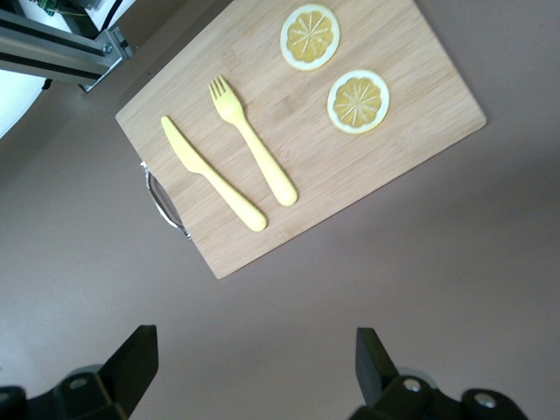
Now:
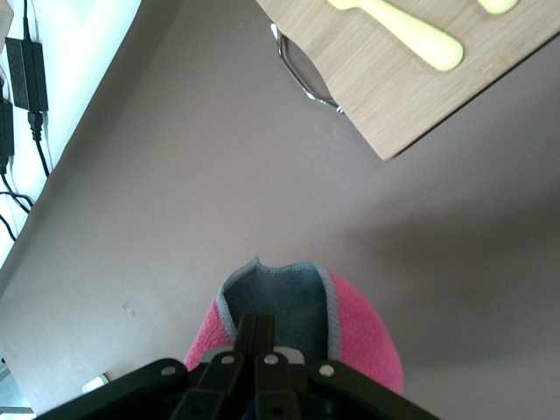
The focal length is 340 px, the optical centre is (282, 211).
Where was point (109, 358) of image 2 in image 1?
out of view
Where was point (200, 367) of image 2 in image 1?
on the gripper
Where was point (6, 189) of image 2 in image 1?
out of view
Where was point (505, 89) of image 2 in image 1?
[294, 247]
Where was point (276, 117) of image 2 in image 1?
[143, 229]
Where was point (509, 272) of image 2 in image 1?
[296, 364]
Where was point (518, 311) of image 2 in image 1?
[302, 389]
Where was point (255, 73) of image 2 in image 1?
[128, 192]
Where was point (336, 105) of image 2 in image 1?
[186, 233]
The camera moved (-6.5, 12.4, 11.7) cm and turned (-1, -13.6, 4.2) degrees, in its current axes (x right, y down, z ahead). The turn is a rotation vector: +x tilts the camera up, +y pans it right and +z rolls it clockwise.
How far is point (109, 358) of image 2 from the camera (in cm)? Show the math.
In image 1: out of view, so can't triangulate
Depth ≈ 65.2 cm
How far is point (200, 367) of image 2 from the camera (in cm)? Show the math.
In image 1: it moves with the camera, so can't triangulate
Depth ≈ 12.0 cm
